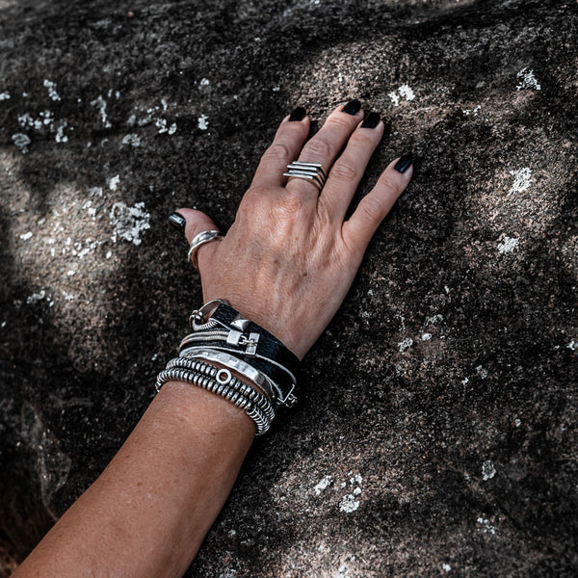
The camera is separated from point (x=146, y=72) by 65 cm.
The distance of the dark silver beaded bracelet at (x=217, y=389) from the bracelet at (x=244, y=345) is about 3 cm.
The estimated depth of point (x=378, y=322) from the camera is 54 cm.
